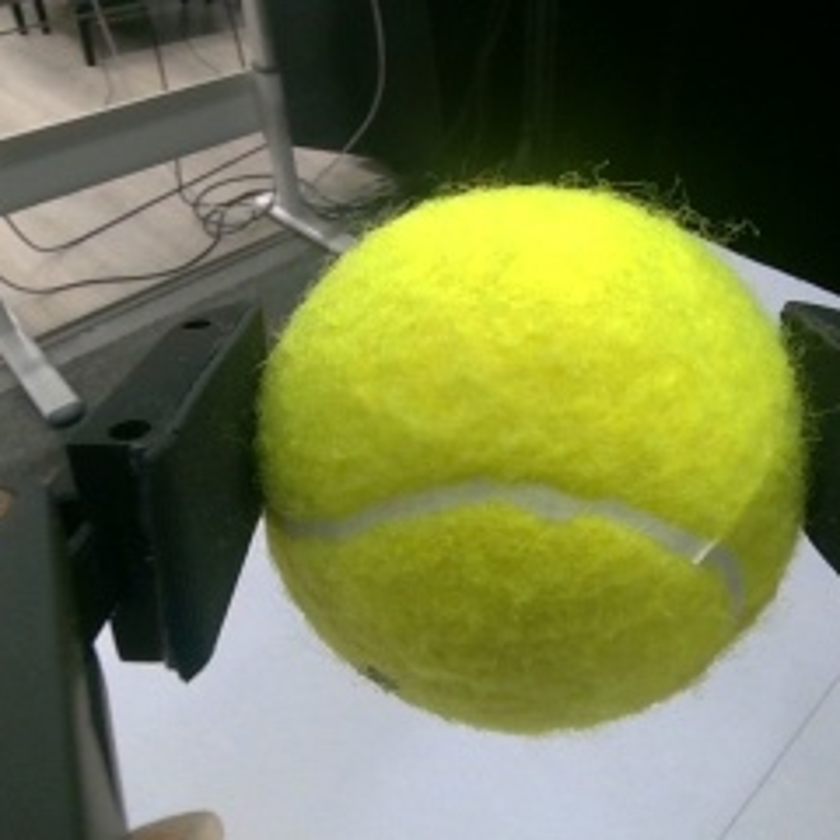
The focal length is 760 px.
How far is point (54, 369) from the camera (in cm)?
161.9
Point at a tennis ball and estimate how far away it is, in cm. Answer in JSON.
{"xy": [530, 442], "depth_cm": 8.1}
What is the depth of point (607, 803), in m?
0.301
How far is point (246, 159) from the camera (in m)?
2.439
